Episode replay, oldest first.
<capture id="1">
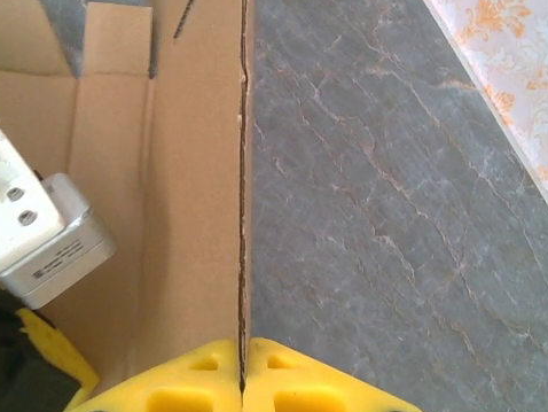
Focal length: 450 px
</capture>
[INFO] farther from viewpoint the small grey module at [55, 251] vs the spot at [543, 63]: spot at [543, 63]
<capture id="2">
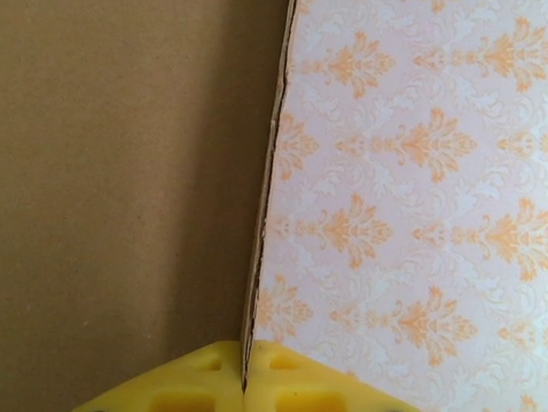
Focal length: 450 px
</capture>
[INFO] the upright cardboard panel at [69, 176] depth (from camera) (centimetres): 15.1
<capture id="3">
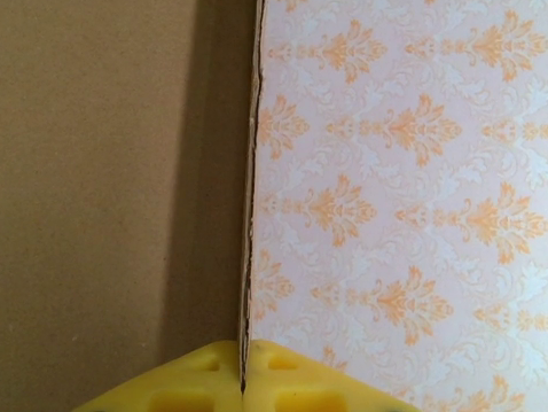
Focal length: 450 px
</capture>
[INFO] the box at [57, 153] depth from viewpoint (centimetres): 15.9
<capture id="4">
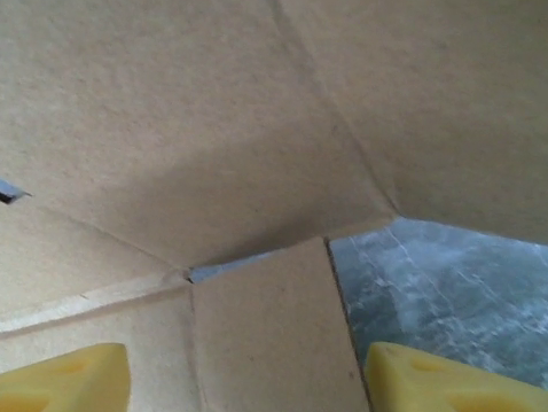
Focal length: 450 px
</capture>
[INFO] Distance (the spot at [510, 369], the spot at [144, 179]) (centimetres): 8.6
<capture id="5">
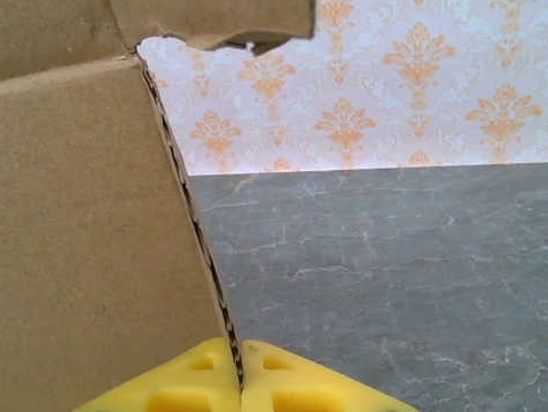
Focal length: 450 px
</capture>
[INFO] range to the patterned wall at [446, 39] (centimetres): 39.6
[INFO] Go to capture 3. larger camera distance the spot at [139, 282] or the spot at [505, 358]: spot at [505, 358]
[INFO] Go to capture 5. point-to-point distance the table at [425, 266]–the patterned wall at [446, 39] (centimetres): 20.6
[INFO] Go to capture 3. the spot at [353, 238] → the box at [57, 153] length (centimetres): 26.7
